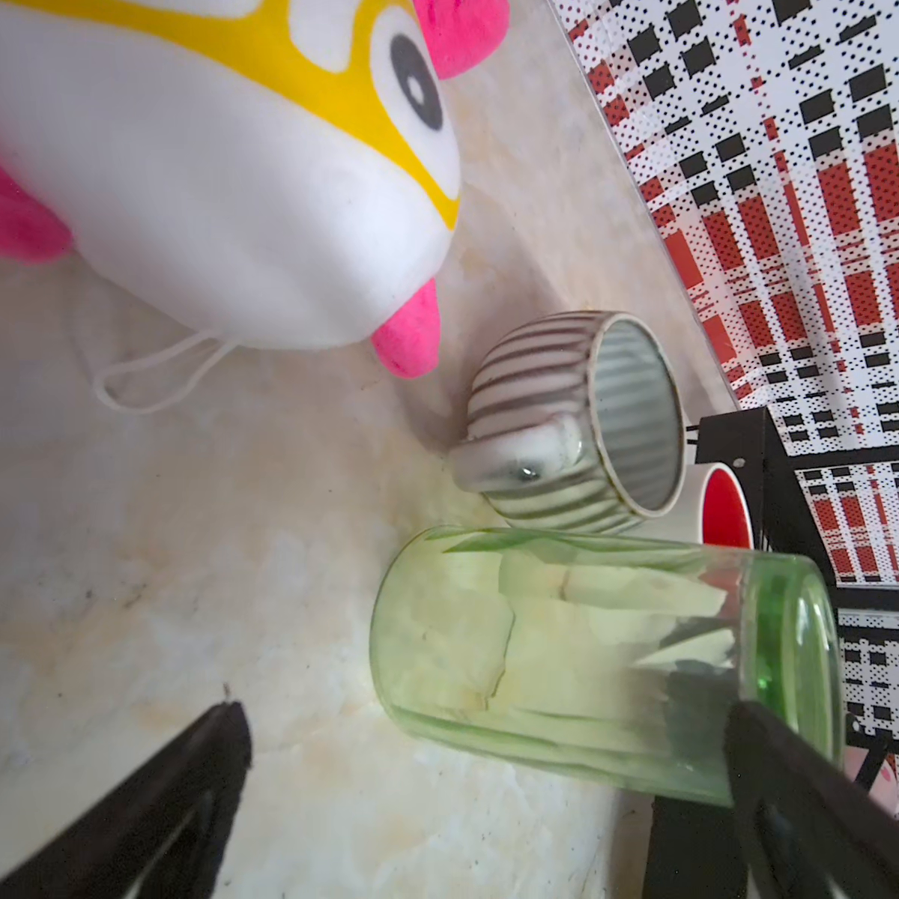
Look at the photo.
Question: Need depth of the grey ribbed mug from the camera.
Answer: Approximately 185mm.

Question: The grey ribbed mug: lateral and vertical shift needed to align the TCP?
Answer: Right by 33mm / up by 3mm.

